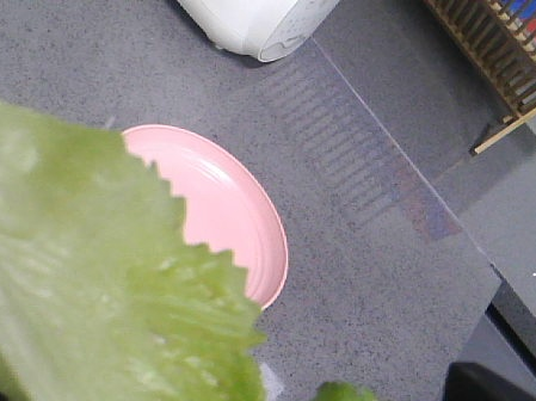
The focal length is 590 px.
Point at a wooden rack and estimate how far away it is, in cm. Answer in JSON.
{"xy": [523, 44], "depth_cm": 103.9}
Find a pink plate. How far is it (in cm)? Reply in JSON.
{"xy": [232, 215], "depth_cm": 58.1}
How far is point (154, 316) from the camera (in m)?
0.097
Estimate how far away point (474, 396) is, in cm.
10.6
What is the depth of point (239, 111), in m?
0.693
